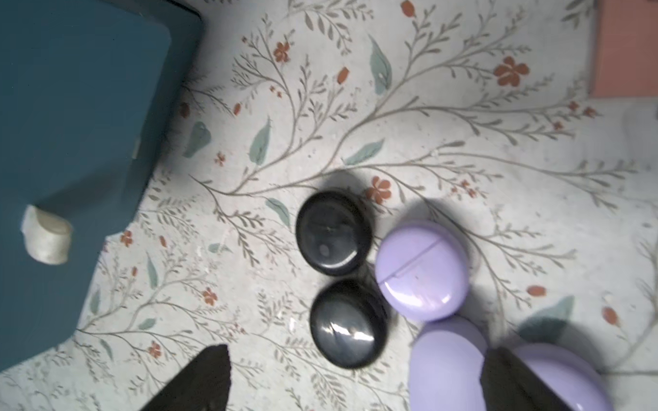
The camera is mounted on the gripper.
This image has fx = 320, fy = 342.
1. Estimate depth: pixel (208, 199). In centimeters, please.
In camera coordinates, pixel (208, 199) has a depth of 25.7 centimeters.
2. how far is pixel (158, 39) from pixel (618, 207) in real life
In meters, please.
A straight line from pixel (618, 207) to pixel (158, 39) would be 0.214 meters long.
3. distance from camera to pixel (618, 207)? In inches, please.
Along the camera's viewing axis, pixel (618, 207) is 5.3 inches out.
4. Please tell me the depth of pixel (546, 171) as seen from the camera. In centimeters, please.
Pixel (546, 171) has a depth from the camera of 14.7 centimeters.
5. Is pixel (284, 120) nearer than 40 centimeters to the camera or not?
Yes.
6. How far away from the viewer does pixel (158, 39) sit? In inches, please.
The range from the camera to pixel (158, 39) is 5.5 inches.
